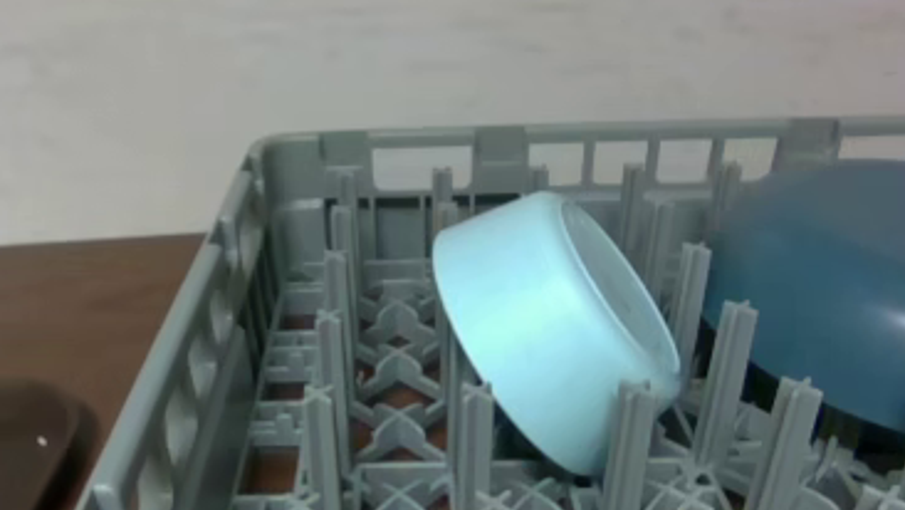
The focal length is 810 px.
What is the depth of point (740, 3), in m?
0.550
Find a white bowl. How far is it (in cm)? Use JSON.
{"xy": [557, 323], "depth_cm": 28.1}
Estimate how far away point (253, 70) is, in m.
0.548
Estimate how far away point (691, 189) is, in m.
0.496
